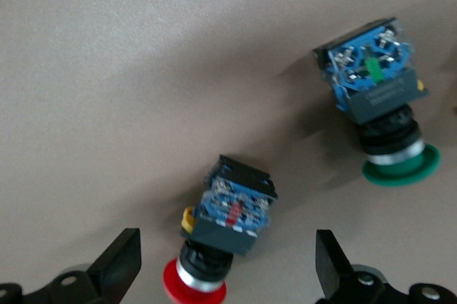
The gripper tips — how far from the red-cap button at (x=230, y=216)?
Distance is 2 cm.
